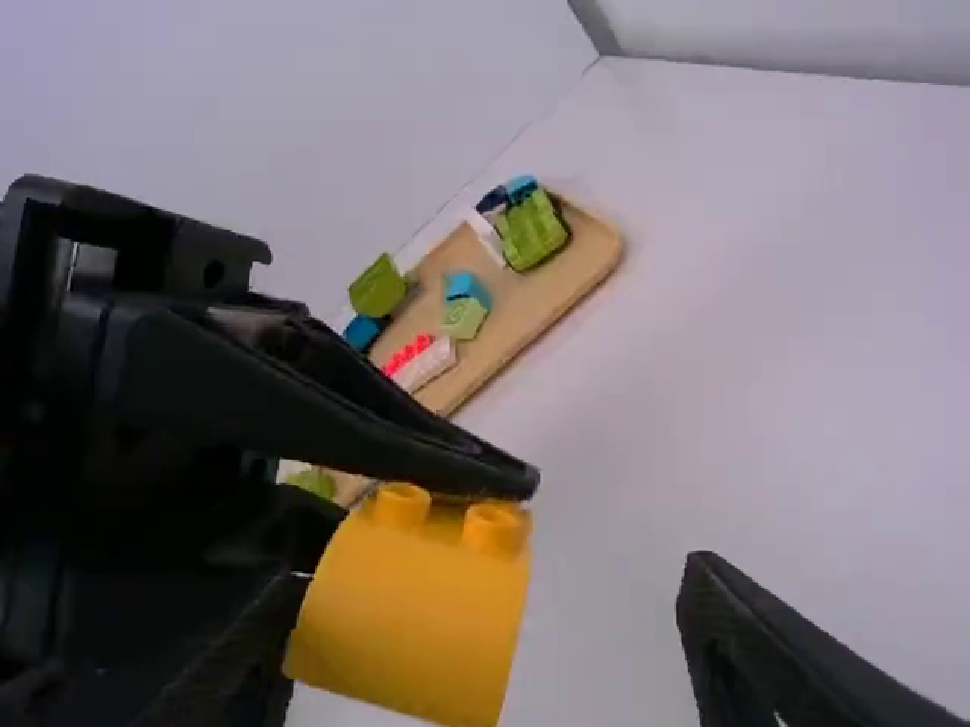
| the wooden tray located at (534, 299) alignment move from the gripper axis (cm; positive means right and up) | (3.8, -9.6) |
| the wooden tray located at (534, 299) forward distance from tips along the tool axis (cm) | 41.8 |
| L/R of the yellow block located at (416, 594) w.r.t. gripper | left |
